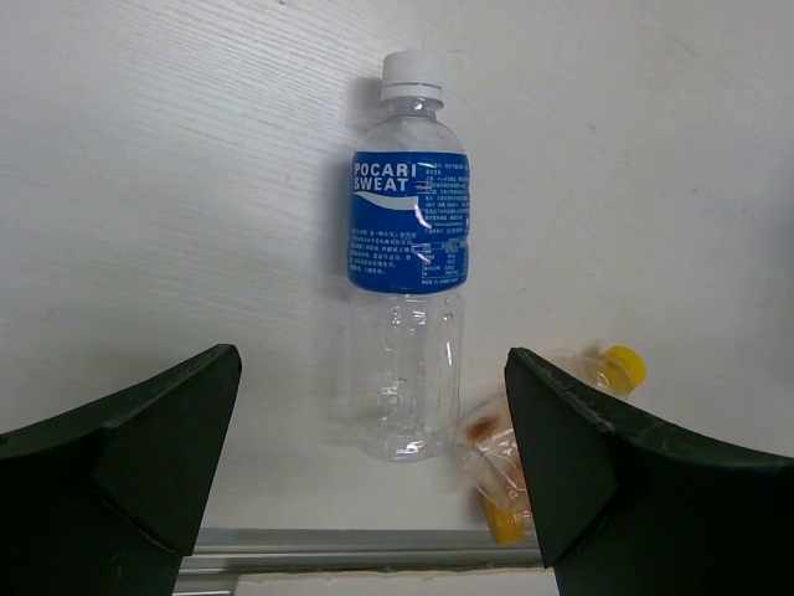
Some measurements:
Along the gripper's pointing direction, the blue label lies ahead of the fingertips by 95 millimetres.
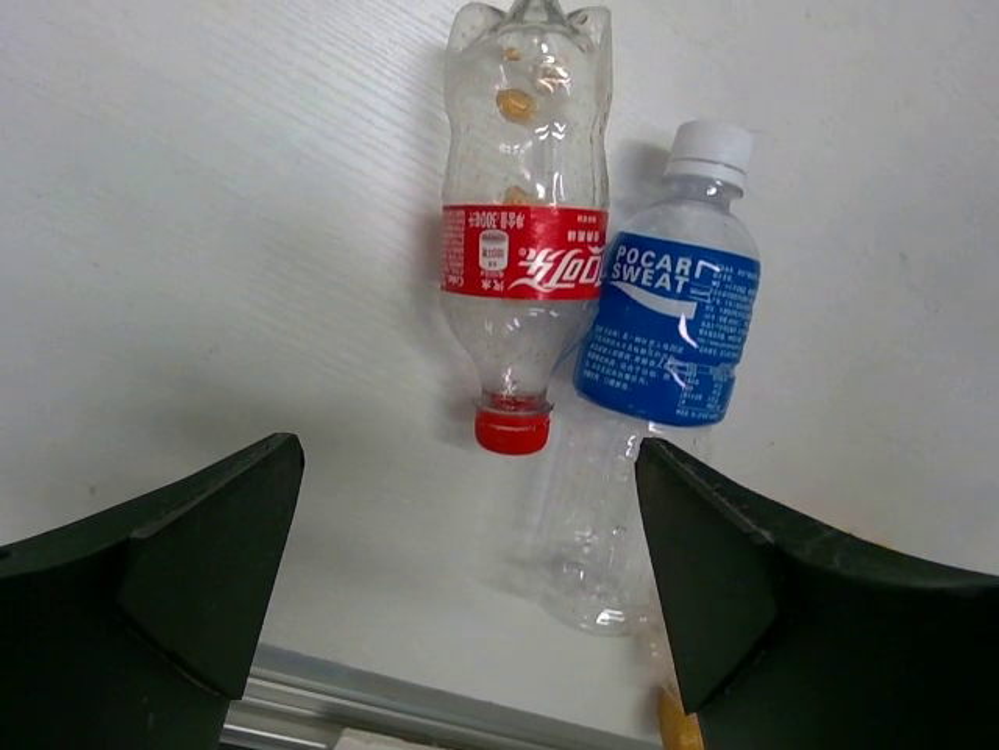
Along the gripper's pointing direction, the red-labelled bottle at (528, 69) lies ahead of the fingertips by 133 millimetres.
